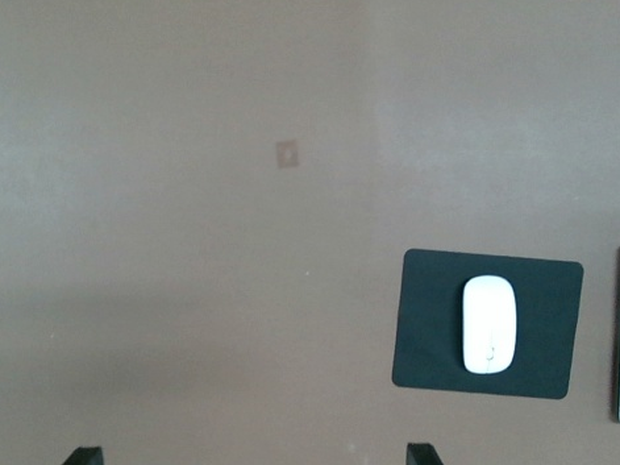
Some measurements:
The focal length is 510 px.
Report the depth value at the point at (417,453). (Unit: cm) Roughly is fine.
About 14 centimeters.

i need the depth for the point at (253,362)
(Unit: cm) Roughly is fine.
About 59 centimeters.

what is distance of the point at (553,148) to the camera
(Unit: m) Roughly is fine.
About 0.59 meters.

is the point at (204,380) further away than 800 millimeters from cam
No.

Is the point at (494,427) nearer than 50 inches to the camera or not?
Yes.

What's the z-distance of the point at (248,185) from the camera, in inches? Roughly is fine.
About 23 inches.

